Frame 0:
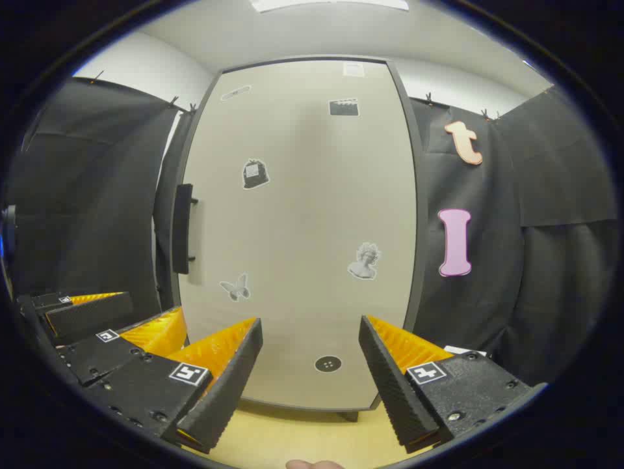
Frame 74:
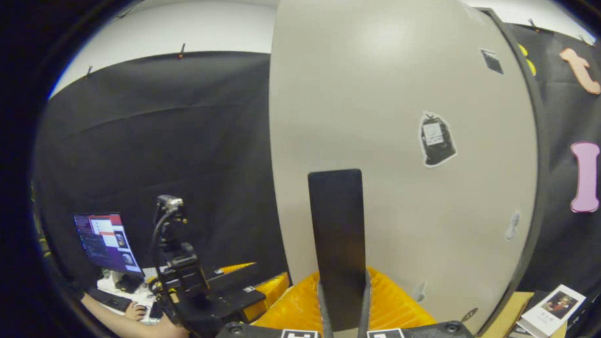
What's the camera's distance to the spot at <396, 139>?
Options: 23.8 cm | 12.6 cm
12.6 cm

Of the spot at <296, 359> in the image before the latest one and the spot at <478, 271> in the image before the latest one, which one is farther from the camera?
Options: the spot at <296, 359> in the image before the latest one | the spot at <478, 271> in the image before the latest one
the spot at <478, 271> in the image before the latest one

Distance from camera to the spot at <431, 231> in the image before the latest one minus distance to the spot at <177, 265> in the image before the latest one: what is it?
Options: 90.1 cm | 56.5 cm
56.5 cm

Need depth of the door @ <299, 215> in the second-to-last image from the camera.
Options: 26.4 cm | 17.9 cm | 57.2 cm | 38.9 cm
26.4 cm

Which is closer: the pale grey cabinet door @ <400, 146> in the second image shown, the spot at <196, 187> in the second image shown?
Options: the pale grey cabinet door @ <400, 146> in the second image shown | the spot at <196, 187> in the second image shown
the pale grey cabinet door @ <400, 146> in the second image shown

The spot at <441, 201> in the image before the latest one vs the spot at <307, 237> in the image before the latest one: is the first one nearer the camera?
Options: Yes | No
No

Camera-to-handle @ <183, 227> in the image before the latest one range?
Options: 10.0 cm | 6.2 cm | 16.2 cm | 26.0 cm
26.0 cm

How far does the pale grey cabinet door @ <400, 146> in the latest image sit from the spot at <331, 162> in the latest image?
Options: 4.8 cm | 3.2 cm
4.8 cm

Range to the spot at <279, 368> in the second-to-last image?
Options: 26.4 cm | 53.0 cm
26.4 cm

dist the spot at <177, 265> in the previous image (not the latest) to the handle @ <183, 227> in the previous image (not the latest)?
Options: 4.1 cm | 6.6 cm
6.6 cm

